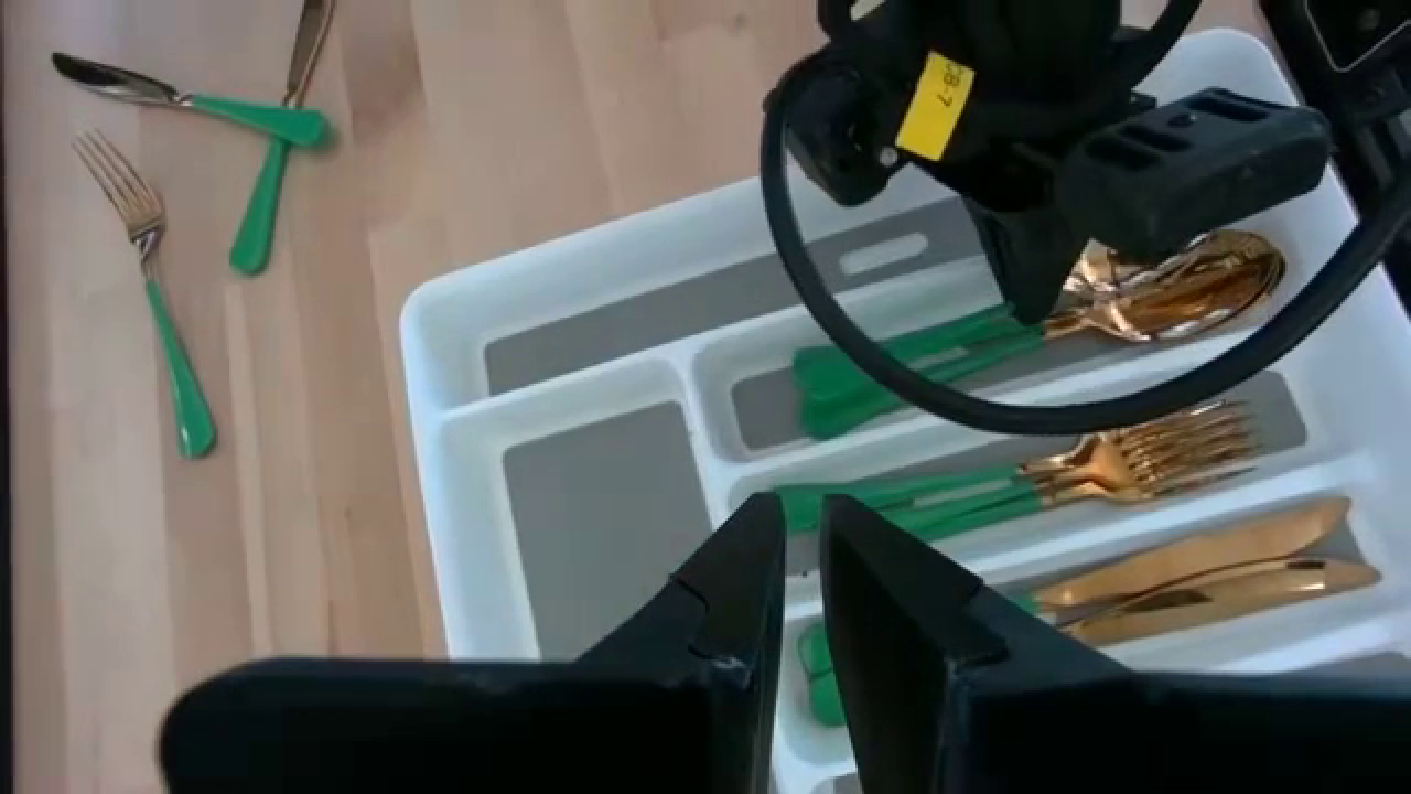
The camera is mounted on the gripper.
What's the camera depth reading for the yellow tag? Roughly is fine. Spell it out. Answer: twenty centimetres
